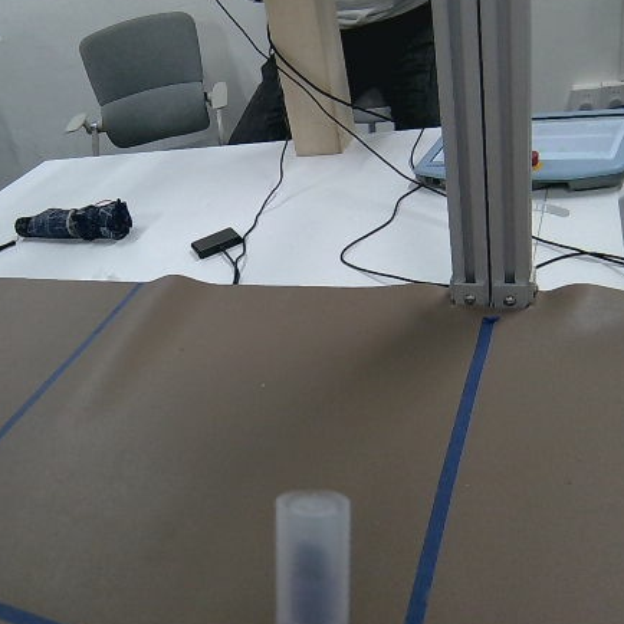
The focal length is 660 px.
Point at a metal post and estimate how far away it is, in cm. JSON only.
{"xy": [489, 150], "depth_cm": 50.2}
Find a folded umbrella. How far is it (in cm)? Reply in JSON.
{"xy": [74, 220], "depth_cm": 118.8}
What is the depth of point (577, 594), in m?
0.365
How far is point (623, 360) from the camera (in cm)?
49.9
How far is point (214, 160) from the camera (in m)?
1.386
